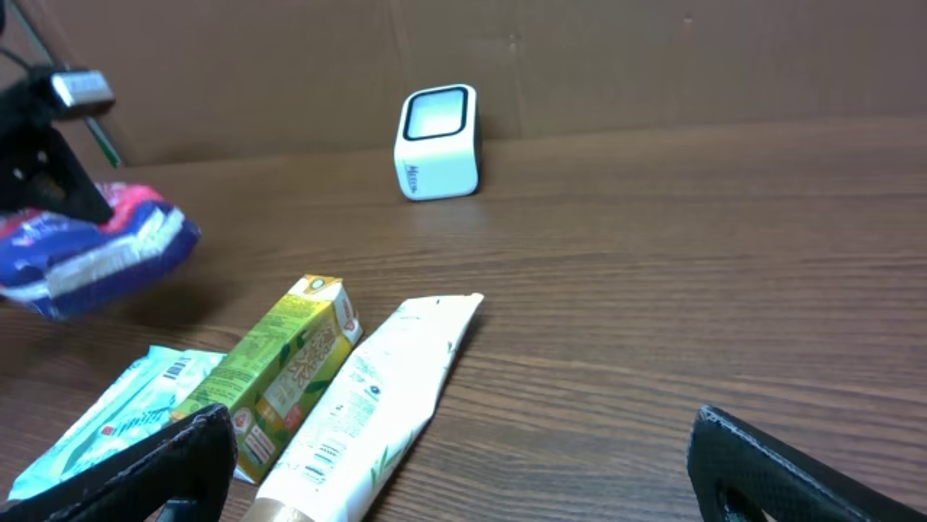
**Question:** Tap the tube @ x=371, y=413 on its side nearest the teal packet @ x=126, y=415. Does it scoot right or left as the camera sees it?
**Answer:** right

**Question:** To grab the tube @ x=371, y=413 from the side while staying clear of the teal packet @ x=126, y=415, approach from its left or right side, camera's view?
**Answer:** right

